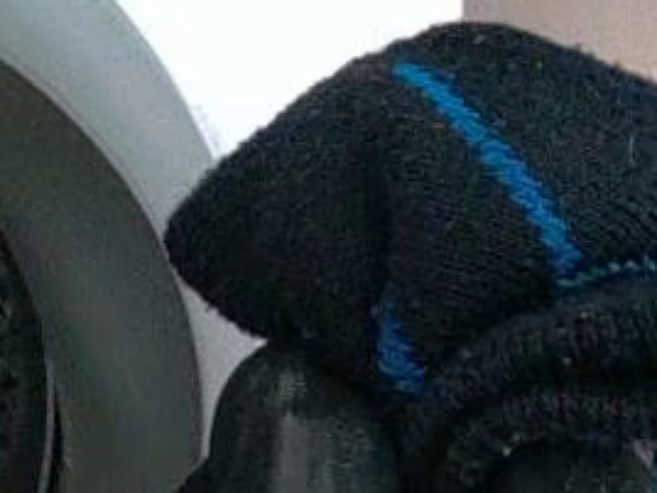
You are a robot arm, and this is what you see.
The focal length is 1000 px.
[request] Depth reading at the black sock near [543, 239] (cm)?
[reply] About 7 centimetres.
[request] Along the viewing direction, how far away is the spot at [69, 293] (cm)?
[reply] About 25 centimetres.
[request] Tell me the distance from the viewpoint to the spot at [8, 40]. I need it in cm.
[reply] About 18 centimetres.
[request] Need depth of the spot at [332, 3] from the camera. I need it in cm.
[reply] About 24 centimetres.
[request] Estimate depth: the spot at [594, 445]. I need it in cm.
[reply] About 7 centimetres.
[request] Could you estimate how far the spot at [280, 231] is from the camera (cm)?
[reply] About 9 centimetres.
